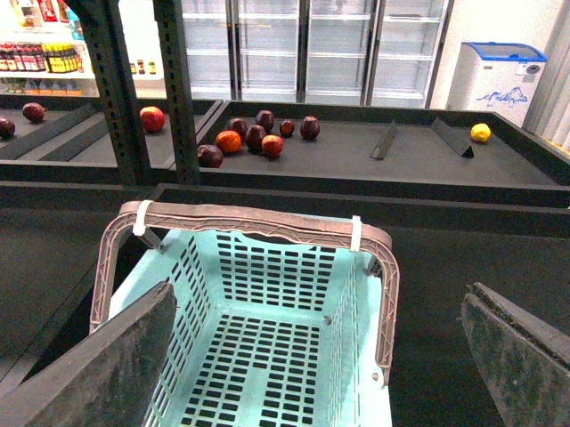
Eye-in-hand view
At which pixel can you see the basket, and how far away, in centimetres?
(268,338), 58.4 centimetres

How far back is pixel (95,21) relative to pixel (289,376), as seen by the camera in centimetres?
18.5 centimetres

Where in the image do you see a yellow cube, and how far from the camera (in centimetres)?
not found

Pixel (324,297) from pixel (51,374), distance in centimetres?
56.0 centimetres

